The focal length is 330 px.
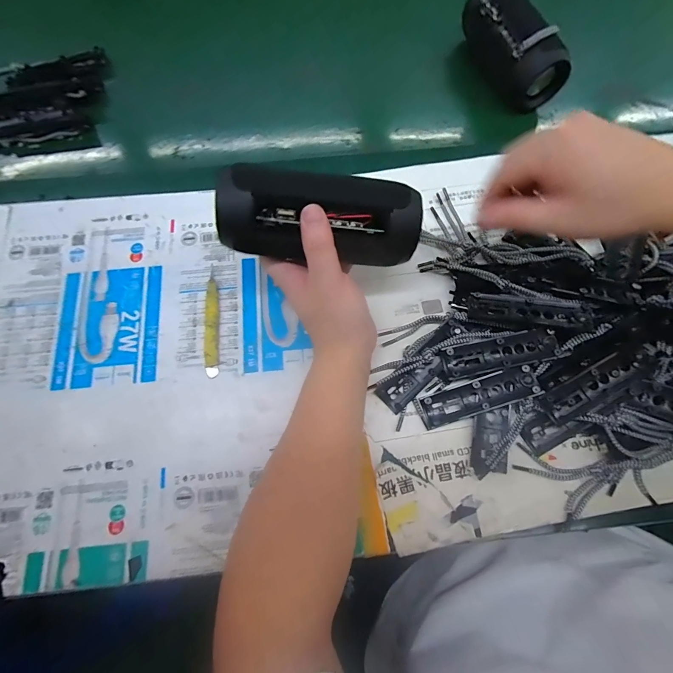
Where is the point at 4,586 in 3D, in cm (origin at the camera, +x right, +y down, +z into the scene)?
(-27.8, 20.9, 27.8)

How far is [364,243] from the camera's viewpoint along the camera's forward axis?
256 mm

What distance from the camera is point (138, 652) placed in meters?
0.21

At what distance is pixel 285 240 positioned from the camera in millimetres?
245

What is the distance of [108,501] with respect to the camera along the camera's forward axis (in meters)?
0.29

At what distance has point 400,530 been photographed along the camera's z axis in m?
0.28

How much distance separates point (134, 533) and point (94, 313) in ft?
0.68

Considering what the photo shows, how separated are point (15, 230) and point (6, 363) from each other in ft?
0.48

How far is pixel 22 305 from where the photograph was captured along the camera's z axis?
33.4 cm

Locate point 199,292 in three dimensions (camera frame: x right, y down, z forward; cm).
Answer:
(-13.8, -4.4, 33.6)

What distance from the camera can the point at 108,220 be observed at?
0.36 m

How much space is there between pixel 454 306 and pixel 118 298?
334 millimetres

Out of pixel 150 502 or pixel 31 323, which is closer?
pixel 150 502

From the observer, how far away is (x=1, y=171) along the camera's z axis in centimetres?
38.0

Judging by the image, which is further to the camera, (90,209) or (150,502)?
(90,209)

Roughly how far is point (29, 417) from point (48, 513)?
88 millimetres

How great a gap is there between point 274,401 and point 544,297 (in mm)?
267

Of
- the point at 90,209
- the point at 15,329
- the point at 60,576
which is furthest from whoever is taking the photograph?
the point at 90,209

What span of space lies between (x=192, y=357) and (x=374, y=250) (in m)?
0.20

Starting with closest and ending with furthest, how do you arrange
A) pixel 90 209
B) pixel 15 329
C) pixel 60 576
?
pixel 60 576 → pixel 15 329 → pixel 90 209

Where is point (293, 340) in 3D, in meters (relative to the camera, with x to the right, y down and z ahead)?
(-0.042, 0.004, 0.326)

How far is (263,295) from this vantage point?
0.34 meters

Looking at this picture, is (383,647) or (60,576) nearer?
(60,576)
